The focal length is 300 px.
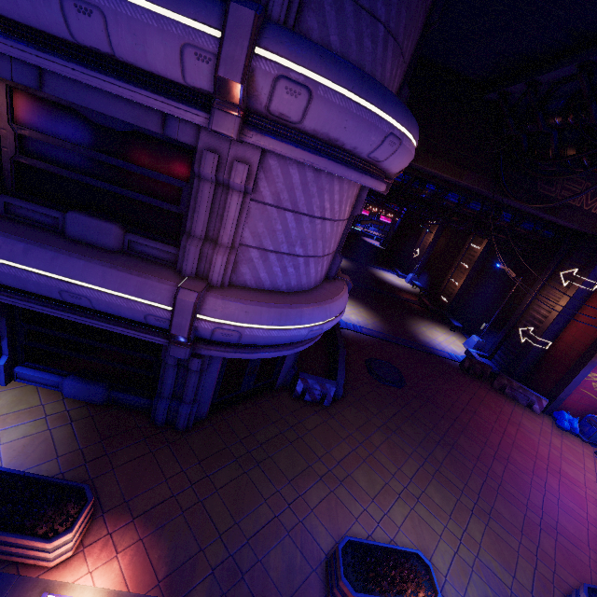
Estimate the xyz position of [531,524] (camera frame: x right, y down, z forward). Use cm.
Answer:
(746, 725, 956)

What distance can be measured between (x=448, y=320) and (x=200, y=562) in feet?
81.8

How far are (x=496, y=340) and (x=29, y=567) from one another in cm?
2324

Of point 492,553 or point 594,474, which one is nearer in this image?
point 492,553

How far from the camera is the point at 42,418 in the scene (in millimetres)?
7598

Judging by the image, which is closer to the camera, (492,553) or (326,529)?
(326,529)

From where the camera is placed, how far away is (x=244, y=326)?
6590 mm

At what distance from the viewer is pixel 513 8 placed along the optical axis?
7457 millimetres

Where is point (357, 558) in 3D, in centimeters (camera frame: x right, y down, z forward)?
(127, 557, 639)

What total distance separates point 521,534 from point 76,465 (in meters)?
12.6

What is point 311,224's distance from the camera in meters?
7.02

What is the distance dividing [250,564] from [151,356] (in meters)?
5.34

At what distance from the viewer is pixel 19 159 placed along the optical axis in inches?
241

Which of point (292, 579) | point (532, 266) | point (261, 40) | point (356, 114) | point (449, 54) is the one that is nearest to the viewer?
point (261, 40)

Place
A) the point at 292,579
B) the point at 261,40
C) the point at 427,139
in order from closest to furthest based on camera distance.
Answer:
the point at 261,40 → the point at 292,579 → the point at 427,139

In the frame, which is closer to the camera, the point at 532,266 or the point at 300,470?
the point at 300,470

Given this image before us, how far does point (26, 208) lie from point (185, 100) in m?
4.36

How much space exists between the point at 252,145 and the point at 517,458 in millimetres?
15205

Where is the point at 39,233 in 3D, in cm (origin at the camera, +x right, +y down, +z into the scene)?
(-540, -135, 622)

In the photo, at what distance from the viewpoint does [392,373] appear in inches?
583

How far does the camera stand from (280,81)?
4.60m

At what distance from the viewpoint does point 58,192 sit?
21.2ft

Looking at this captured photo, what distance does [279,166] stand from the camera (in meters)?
6.08
